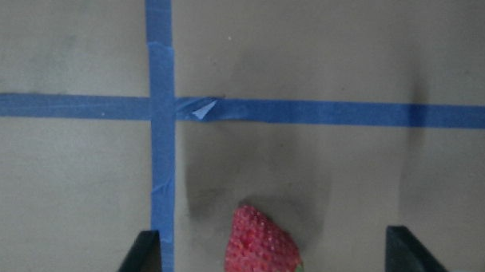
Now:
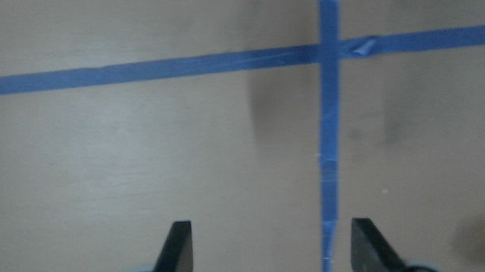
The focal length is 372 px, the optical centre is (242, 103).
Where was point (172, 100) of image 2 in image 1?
out of view
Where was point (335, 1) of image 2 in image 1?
[168, 49]
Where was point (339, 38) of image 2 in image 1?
[174, 95]
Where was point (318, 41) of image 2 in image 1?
[148, 95]
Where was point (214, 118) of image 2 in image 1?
[19, 171]
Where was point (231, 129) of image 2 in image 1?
[40, 187]
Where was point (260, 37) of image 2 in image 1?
[76, 80]
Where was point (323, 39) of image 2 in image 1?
[155, 93]
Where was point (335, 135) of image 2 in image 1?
[169, 209]
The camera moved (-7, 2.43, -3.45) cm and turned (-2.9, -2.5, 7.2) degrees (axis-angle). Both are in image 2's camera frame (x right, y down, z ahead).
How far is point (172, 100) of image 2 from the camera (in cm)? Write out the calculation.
Match in image 1: out of view, so can't triangulate
Estimated depth ≈ 19.6 cm
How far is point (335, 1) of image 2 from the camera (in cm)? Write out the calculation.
Match in image 1: (168, 49)
Lens distortion: small
Without the rotation = (168, 49) rotated by (2.9, 2.5, -7.2) degrees = (177, 39)
Shift in x = 177 − 335 = -158 px
Pixels from centre = 177 − 242 = -65 px
Depth = (focal length × move right − pixels from centre × move ahead) ÷ shift = (372 × (-7) − (-65) × (-3.45)) ÷ (-158) = (-2604 − 224.25) ÷ (-158) = -2828.25 ÷ (-158) = 17.9 cm
